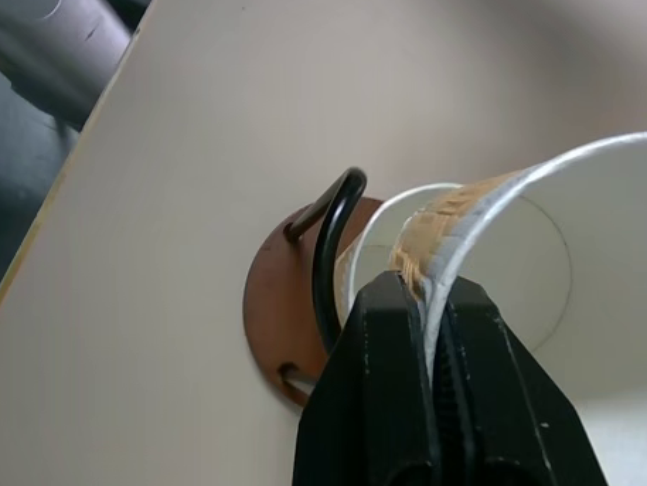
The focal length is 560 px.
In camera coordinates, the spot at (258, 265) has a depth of 0.263 m.
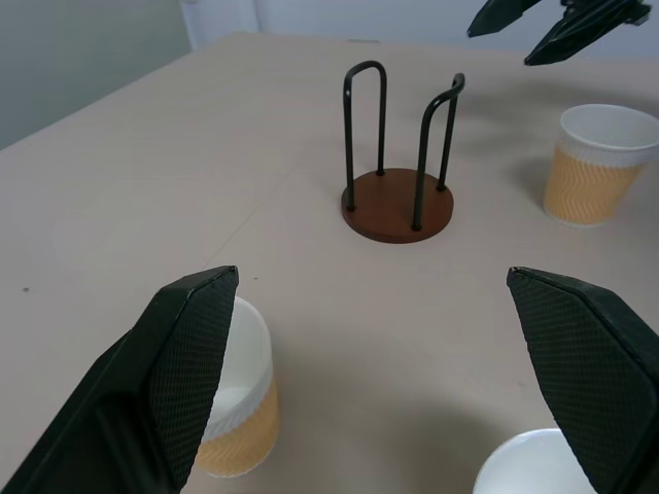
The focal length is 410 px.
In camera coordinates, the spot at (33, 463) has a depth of 0.052 m.
